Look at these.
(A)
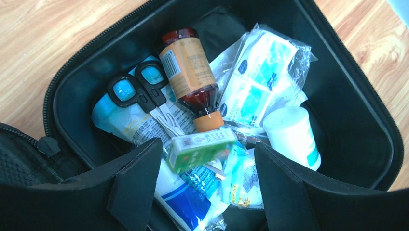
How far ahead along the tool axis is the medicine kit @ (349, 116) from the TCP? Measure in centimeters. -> 6.6 centimeters
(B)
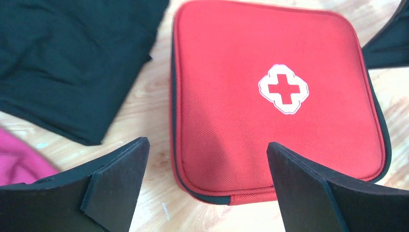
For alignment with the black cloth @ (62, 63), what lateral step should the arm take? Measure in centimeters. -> 18.9 centimeters to the left
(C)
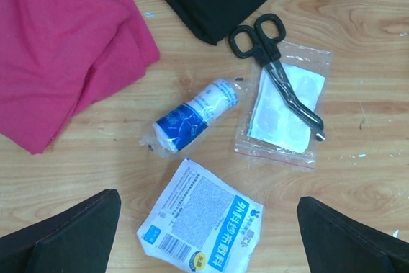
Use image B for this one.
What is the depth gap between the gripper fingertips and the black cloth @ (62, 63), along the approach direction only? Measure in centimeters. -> 13.9 centimeters
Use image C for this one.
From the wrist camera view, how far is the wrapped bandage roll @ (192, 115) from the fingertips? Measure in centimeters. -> 14.4 centimeters
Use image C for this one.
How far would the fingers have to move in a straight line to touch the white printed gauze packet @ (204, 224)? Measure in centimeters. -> 15.4 centimeters
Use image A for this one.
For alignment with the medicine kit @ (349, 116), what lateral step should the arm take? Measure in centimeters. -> 15.3 centimeters to the right
